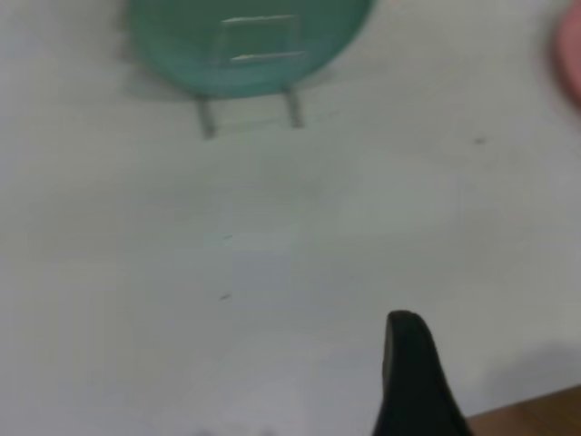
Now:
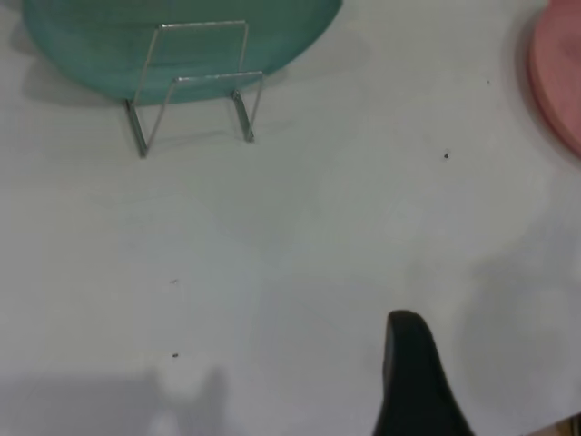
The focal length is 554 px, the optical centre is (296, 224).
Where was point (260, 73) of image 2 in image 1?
[306, 68]
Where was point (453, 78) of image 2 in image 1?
[484, 73]
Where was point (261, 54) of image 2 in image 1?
[306, 51]
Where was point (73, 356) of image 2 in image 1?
[152, 290]
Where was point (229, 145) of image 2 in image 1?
[281, 130]
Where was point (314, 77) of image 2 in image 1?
[355, 75]
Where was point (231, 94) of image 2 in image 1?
[284, 90]
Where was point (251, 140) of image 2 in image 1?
[299, 126]
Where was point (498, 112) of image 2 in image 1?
[529, 100]
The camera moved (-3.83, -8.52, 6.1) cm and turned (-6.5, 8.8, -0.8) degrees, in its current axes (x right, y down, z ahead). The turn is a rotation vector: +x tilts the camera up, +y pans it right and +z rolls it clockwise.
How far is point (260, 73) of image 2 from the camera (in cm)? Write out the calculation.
Match in image 1: (306, 68)
Lens distortion: small
Without the rotation = (306, 68) rotated by (6.5, -8.8, 0.8) degrees = (222, -5)
Shift in y = -5 − 73 = -78 px
Pixels from centre = -5 − 224 = -229 px
Depth = (focal length × move down − pixels from centre × move ahead) / shift = (554 × (-8.52) − (-229) × 6.1) / (-78) = (-4720.08 − (-1396.9)) / (-78) = -3323.18 / (-78) = 42.6 cm
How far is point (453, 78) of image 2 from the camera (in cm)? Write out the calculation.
Match in image 1: (484, 73)
Lens distortion: small
Without the rotation = (484, 73) rotated by (6.5, -8.8, 0.8) degrees = (401, 13)
Shift in y = 13 − 78 = -65 px
Pixels from centre = 13 − 224 = -211 px
Depth = (focal length × move down − pixels from centre × move ahead) / shift = (554 × (-8.52) − (-211) × 6.1) / (-65) = (-4720.08 − (-1287.1)) / (-65) = -3432.98 / (-65) = 52.8 cm
